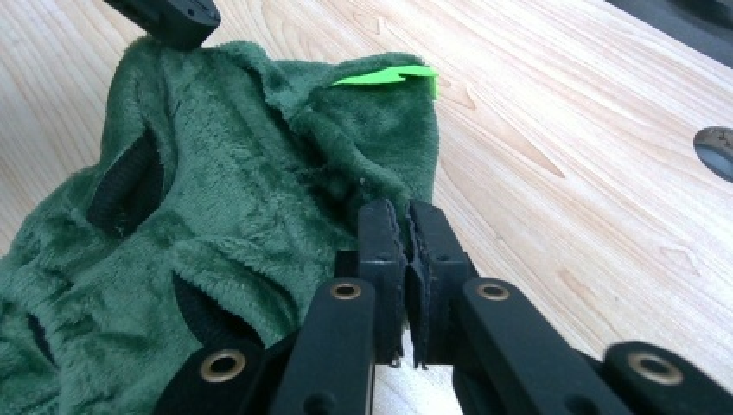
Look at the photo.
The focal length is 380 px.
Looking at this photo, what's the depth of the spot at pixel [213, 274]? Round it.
10 centimeters
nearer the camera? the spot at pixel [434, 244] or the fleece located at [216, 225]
the spot at pixel [434, 244]
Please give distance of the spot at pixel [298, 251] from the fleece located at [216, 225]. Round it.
3 centimeters
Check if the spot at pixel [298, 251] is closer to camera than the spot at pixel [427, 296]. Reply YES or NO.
NO
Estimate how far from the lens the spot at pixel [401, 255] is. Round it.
9 centimeters
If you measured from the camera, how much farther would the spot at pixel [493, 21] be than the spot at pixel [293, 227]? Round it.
19 centimeters
